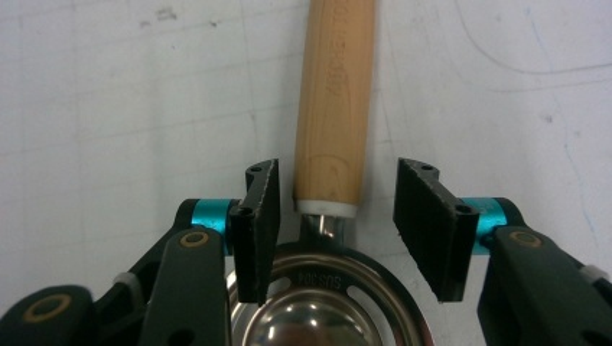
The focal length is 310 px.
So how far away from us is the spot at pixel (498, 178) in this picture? ~107 mm
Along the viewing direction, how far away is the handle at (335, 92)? ~97 mm
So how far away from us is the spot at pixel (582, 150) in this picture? ~105 mm
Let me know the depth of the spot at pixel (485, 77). ~111 mm
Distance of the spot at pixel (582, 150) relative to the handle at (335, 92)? ~87 mm
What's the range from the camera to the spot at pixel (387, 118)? ~113 mm
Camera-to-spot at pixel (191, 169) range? ~116 mm
